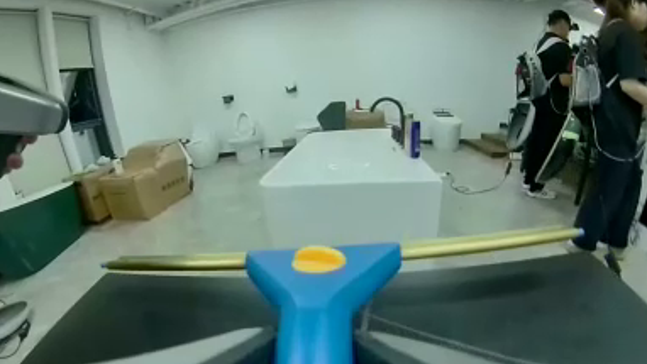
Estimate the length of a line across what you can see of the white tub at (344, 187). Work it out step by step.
True size ~ 70.7 cm
Opposite edges: (263, 193), (441, 182)
Size in the image = sqrt((441 - 263)**2 + (193 - 182)**2) = 178 px
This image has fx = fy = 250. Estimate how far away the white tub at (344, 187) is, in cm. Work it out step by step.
Depth = focal length * true size / size in the image = 250 * 70.7 / 178 = 99.3 cm
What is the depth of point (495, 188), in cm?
220.2
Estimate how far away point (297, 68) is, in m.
3.680
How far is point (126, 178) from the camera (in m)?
2.045
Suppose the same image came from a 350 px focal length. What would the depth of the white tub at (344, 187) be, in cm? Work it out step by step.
Depth = focal length * true size / size in the image = 350 * 70.7 / 178 = 139.0 cm
